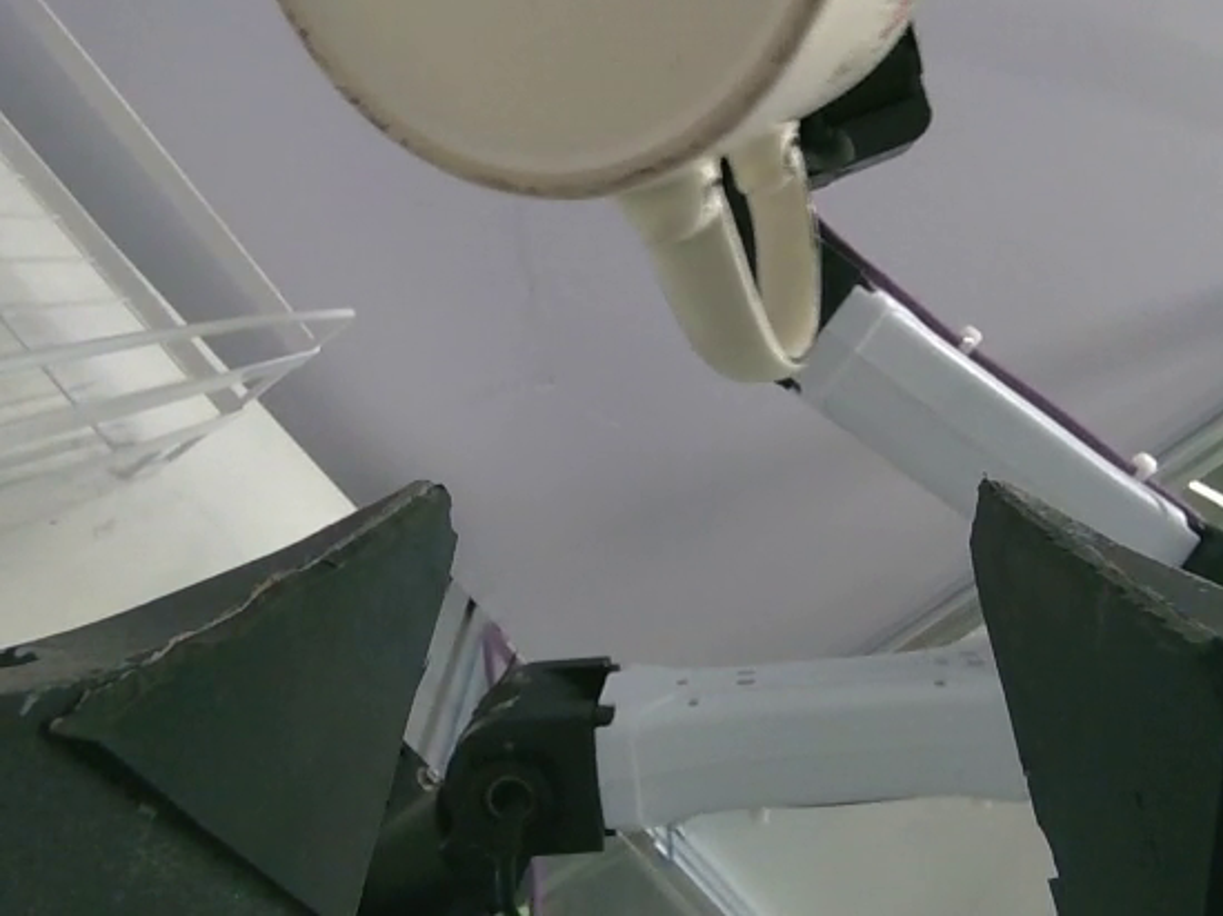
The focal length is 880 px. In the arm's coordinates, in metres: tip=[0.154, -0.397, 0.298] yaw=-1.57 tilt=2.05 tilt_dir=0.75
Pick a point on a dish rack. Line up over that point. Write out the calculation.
Dish rack: at (81, 421)
Going straight down, the gripper lands: below the image
Offset right in the image ≈ -0.190 m
Offset up in the image ≈ 0.266 m
Image right, in the arm's axes = (cos(yaw), sin(yaw)) = (cos(-1.57), sin(-1.57)) = (0.001, -1.000)
Image up, in the arm's axes = (-sin(yaw), cos(yaw)) = (1.000, 0.001)
Move = offset right × image right + offset up × image up = -0.190 × (0.001, -1.000) + 0.266 × (1.000, 0.001) = (0.266, 0.190) m
New position = tip + move = (0.154, -0.397) + (0.266, 0.190) = (0.420, -0.207) m
Distance to move = √(0.266² + 0.190²) = 0.327 m
Lined up before moving (within 0.02 m)? 0.327 ≥ 0.02, so no
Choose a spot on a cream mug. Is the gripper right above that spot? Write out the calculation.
Cream mug: at (561, 21)
Going straight down, the gripper lands: below the image
Offset right in the image ≈ -0.071 m
Offset up in the image ≈ -0.024 m (measured in the arm's xy plane; from this camera angle, the point appears above the landing spot)
Image right, in the arm's axes = (cos(yaw), sin(yaw)) = (cos(-1.57), sin(-1.57)) = (0.001, -1.000)
Image up, in the arm's axes = (-sin(yaw), cos(yaw)) = (1.000, 0.001)
Move = offset right × image right + offset up × image up = -0.071 × (0.001, -1.000) + (-0.024) × (1.000, 0.001) = (-0.024, 0.071) m
New position = tip + move = (0.154, -0.397) + (-0.024, 0.071) = (0.130, -0.326) m
Distance to move = √((-0.024)² + 0.071²) = 0.075 m
Lined up (within 0.02 m)? 0.075 ≥ 0.02, so no
